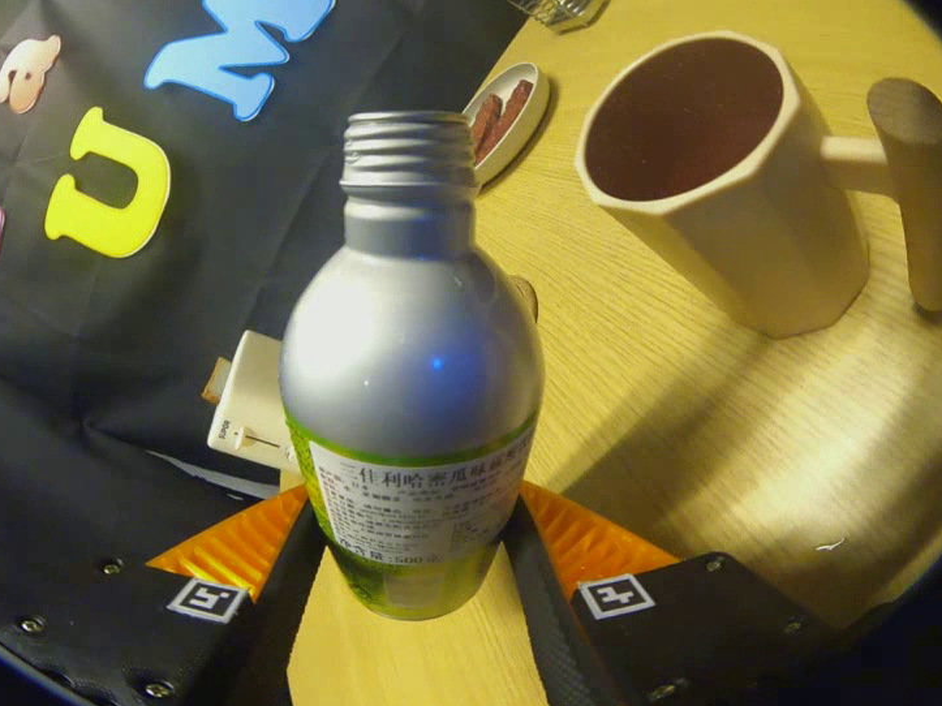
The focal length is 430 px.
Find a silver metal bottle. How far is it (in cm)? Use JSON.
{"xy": [411, 345], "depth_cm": 7.7}
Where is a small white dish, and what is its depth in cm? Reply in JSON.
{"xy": [521, 72], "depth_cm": 45.4}
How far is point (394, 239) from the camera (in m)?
0.081
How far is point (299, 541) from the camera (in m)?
0.102
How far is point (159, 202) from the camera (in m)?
0.667
